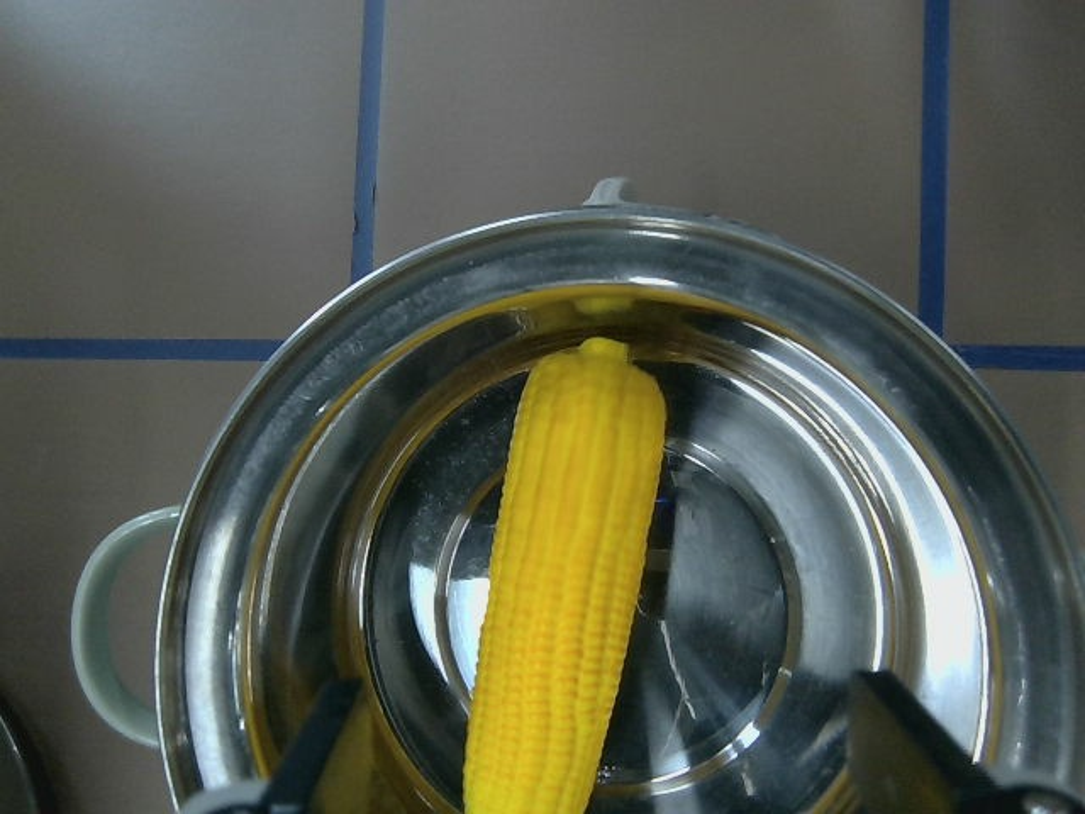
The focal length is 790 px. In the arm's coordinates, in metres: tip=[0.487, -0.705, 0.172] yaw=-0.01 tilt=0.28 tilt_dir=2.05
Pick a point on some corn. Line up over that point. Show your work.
Corn: at (585, 453)
Spot straight below the gripper: (624, 632)
Gap right in the picture ≈ -0.009 m
Gap up in the picture ≈ 0.055 m
Picture right, in the arm's axes = (cos(yaw), sin(yaw)) = (cos(-0.01), sin(-0.01)) = (1.000, -0.010)
Picture up, in the arm's axes = (-sin(yaw), cos(yaw)) = (0.010, 1.000)
Move = gap right · picture right + gap up · picture up = -0.009 · (1.000, -0.010) + 0.055 · (0.010, 1.000) = (-0.008, 0.055) m
Goal = tip + move = (0.487, -0.705) + (-0.008, 0.055) = (0.479, -0.650) m
Distance to move = √((-0.008)² + 0.055²) = 0.056 m
Lined up to begin with (within 0.02 m)? 0.056 ≥ 0.02, so no
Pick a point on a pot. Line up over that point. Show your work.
Pot: at (865, 521)
Spot straight below the gripper: (624, 632)
Gap right in the picture ≈ 0.078 m
Gap up in the picture ≈ 0.033 m
Picture right, in the arm's axes = (cos(yaw), sin(yaw)) = (cos(-0.01), sin(-0.01)) = (1.000, -0.010)
Picture up, in the arm's axes = (-sin(yaw), cos(yaw)) = (0.010, 1.000)
Move = gap right · picture right + gap up · picture up = 0.078 · (1.000, -0.010) + 0.033 · (0.010, 1.000) = (0.078, 0.032) m
Goal = tip + move = (0.487, -0.705) + (0.078, 0.032) = (0.565, -0.673) m
Distance to move = √(0.078² + 0.032²) = 0.084 m
Lined up to begin with (within 0.02 m)? 0.084 ≥ 0.02, so no
